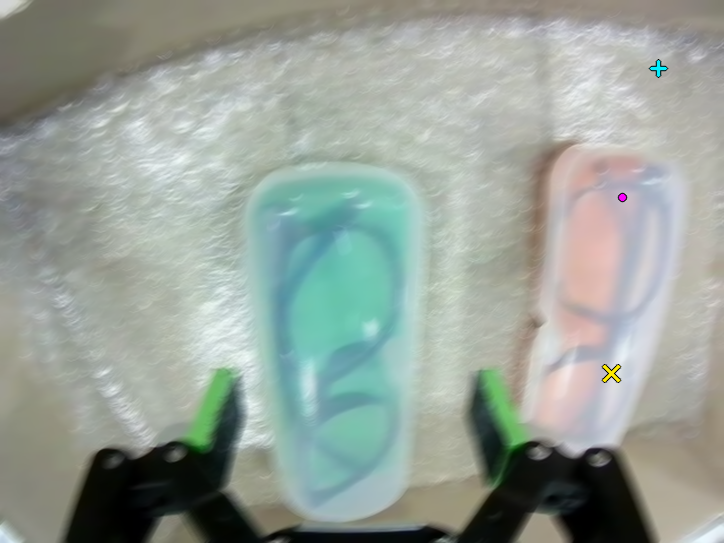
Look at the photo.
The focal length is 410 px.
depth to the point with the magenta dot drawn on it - 13 centimetres.
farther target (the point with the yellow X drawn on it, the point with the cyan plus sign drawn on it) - The point with the yellow X drawn on it.
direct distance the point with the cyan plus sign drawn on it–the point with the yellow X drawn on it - 14 centimetres.
